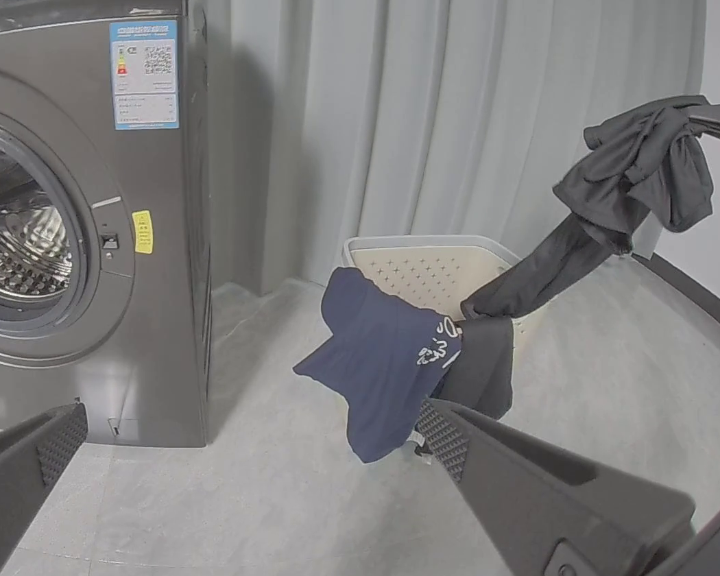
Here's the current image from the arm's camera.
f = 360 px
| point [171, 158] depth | 31.8 cm |
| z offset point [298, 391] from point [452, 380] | 22.8 cm |
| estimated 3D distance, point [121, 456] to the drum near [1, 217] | 58.0 cm |
